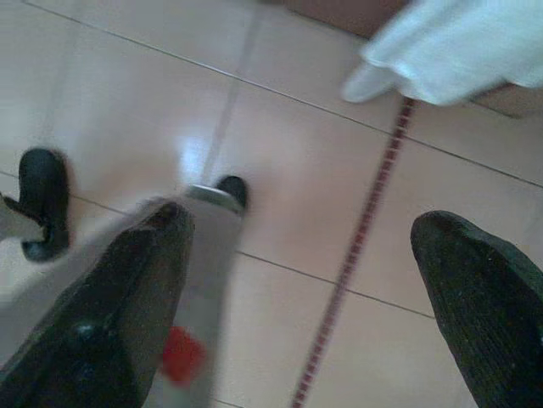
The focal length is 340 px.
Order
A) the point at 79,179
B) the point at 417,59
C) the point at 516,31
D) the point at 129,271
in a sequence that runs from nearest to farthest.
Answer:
the point at 129,271 → the point at 516,31 → the point at 417,59 → the point at 79,179

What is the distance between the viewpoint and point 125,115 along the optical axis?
0.600 metres

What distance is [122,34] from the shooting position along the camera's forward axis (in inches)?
22.88

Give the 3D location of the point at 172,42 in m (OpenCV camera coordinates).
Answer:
(-0.165, -0.268, 0.583)

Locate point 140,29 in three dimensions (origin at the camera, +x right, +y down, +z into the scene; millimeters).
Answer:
(-220, -290, 580)

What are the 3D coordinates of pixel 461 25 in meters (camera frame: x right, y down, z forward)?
(0.136, -0.123, 0.239)

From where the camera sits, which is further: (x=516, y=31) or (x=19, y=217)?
(x=19, y=217)

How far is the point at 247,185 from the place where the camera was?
617 mm

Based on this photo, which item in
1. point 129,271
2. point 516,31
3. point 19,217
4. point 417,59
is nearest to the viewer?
point 129,271

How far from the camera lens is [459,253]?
0.076 m

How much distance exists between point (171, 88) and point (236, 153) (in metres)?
0.158

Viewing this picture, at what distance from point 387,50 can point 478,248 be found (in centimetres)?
30.5

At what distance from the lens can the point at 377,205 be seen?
613 mm

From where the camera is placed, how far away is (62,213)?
610 millimetres

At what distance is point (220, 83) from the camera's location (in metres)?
0.593

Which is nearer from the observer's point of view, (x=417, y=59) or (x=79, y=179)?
(x=417, y=59)

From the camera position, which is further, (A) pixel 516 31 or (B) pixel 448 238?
(A) pixel 516 31

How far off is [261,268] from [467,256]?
0.571 meters

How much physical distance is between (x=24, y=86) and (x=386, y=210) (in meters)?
0.673

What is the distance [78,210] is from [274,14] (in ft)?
1.592

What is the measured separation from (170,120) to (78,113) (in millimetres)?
163

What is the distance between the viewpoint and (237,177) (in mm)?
613

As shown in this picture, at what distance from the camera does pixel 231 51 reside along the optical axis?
0.585 metres
